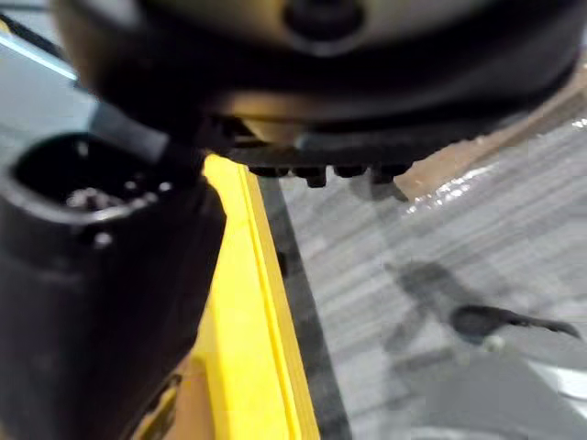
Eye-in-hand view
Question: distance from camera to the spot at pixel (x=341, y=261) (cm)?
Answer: 69.7 centimeters

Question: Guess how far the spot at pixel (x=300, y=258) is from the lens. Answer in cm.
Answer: 76.4 centimeters

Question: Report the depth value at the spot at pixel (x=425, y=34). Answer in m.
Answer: 0.039 meters

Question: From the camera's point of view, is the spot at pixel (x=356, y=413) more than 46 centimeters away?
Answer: yes

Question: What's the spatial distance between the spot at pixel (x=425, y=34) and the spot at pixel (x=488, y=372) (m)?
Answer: 0.246 meters

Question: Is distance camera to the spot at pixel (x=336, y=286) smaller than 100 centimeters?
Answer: yes

